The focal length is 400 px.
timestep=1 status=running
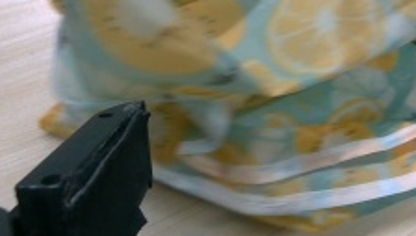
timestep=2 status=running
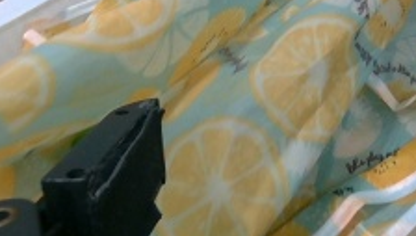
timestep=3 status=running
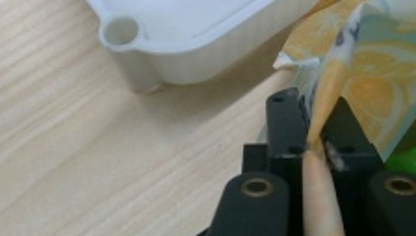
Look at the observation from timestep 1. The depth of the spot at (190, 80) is 5.7 inches.
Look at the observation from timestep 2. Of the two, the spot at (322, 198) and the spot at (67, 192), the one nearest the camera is the spot at (67, 192).
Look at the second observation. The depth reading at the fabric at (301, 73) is 7.2 inches.
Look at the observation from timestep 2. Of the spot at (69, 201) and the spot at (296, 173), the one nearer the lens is the spot at (69, 201).
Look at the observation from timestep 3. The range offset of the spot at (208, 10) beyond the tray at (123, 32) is 1.2 inches.
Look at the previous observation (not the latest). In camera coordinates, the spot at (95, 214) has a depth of 2.8 inches.
